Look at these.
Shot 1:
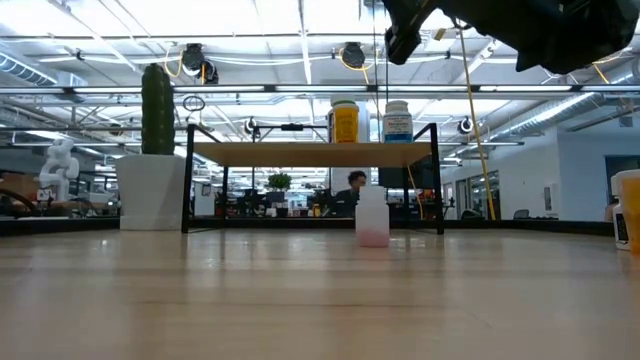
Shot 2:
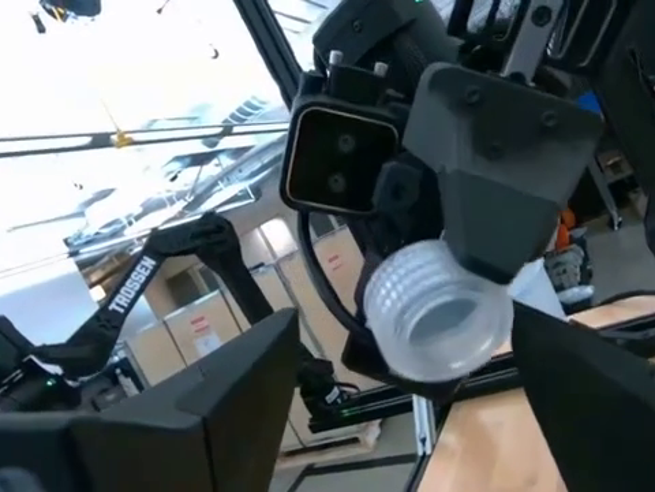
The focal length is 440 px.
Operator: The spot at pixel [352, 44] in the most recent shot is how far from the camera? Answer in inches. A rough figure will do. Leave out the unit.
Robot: 8
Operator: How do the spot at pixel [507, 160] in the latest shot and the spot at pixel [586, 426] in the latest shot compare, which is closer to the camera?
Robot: spot at pixel [586, 426] in the latest shot
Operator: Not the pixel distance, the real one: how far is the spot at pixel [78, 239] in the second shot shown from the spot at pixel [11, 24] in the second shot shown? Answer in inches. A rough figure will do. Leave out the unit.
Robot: 81
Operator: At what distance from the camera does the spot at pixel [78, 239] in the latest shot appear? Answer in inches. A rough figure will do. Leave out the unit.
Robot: 179
